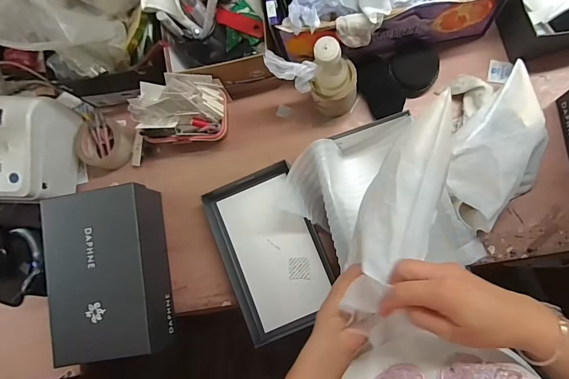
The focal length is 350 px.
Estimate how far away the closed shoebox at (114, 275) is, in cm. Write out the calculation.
Edges: (97, 189), (115, 359)
Real size ≈ 31.8 cm
Size in the image = √((115 − 97)² + (359 − 189)²) = 171 px
Distance from the camera = focal length × real size ÷ size in the image = 350 × 31.8 ÷ 171 = 65.1 cm
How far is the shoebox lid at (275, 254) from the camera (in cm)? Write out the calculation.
Edges: (243, 177), (302, 329)
Real size ≈ 31.4 cm
Size in the image = √((302 − 243)² + (329 − 177)²) = 163 px
Distance from the camera = focal length × real size ÷ size in the image = 350 × 31.4 ÷ 163 = 67.4 cm
